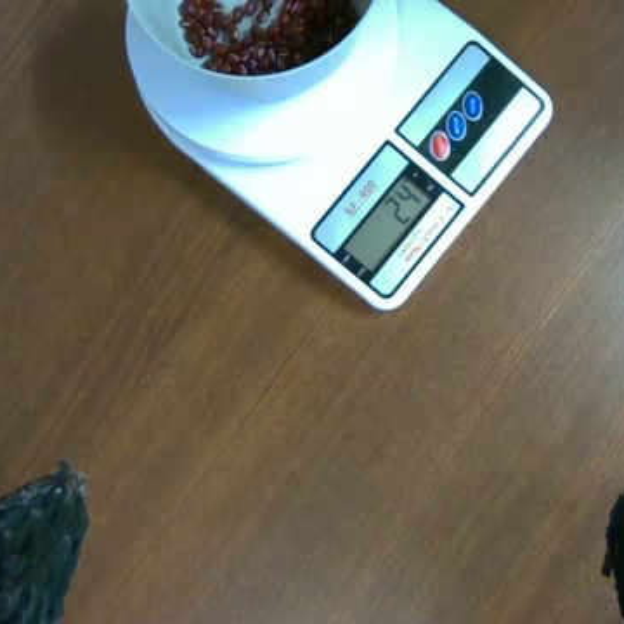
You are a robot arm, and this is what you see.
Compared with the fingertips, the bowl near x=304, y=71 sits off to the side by 2 cm left.
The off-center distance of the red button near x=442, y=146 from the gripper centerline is 5 cm right.
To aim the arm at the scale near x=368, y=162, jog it 1 cm right and 1 cm up.
